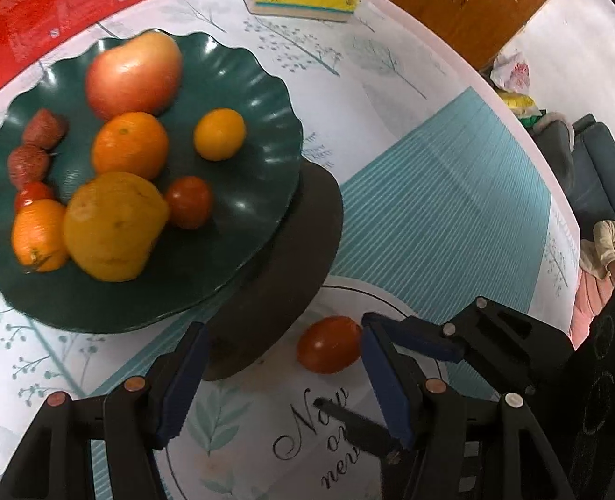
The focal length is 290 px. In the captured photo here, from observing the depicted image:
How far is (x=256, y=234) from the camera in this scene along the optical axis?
15.0 centimetres

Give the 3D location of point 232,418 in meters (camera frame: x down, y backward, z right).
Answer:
(0.093, -0.135, -0.040)

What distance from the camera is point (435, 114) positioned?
282 mm

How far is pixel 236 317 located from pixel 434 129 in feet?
0.904

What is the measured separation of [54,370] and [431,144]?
35.6 centimetres

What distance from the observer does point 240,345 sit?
125 millimetres

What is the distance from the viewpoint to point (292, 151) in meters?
0.171

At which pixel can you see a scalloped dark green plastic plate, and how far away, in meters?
(265, 93), 0.185 meters

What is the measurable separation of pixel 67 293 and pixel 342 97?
259 mm

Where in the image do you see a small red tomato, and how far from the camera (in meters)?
(329,344), 0.140 meters

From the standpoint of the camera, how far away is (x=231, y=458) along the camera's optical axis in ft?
0.417

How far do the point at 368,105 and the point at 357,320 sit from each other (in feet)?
0.639

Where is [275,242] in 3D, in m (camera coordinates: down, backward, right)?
(-0.004, -0.149, -0.017)

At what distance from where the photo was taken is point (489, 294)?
8.89 inches

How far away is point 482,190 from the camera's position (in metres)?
0.267

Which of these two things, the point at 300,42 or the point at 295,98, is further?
the point at 300,42

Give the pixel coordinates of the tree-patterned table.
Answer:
(377, 79)

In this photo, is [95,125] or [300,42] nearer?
[95,125]

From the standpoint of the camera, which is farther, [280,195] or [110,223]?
[280,195]

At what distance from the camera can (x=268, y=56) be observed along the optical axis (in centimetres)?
22.8
